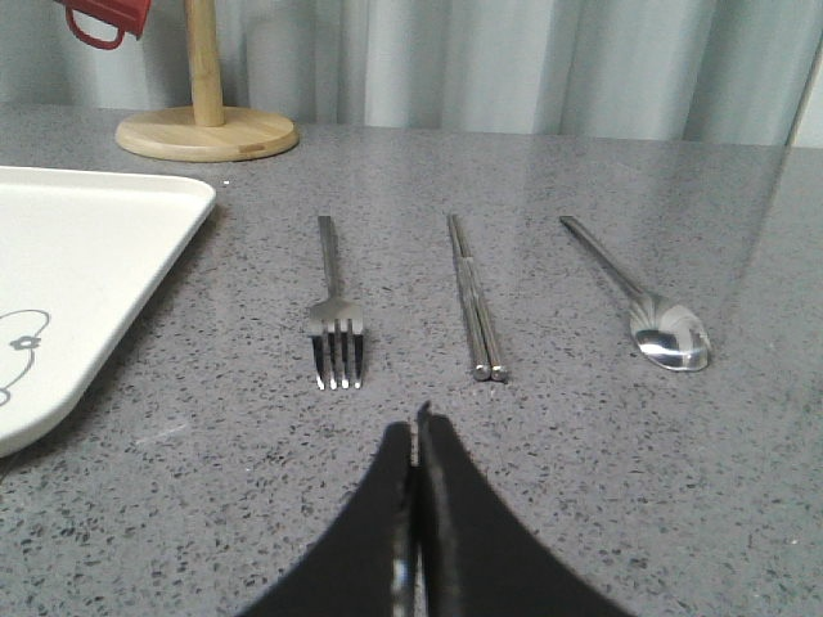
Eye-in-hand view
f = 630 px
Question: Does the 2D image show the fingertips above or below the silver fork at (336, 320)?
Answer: The fingertips appear below the silver fork at (336, 320) in the 2D image.

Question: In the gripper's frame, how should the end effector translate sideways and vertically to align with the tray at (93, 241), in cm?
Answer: The in-plane displacement from the gripper axis to the tray at (93, 241) amounts to 18.0 centimetres to the left and 2.6 centimetres down.

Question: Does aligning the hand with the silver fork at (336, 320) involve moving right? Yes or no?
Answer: no

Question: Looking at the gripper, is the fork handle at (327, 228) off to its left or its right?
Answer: Left, judging by the image.

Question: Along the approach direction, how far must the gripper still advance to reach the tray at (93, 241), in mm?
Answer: I'd say 244 millimetres.

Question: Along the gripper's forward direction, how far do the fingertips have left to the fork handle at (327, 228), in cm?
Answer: 28.4 centimetres more.

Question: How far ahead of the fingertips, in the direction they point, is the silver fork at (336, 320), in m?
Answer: Around 0.166 metres forward.

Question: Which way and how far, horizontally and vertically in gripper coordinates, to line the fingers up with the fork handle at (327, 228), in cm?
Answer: To line the gripper up with the fork handle at (327, 228) in its own frame, it should move 5.5 centimetres to the left and 2.9 centimetres down.

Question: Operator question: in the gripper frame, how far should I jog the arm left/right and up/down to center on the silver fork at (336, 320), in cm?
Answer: The gripper should go 3.7 centimetres to the left and 4.1 centimetres down.

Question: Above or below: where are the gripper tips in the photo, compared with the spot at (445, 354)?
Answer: In the photo, the gripper tips are below the spot at (445, 354).

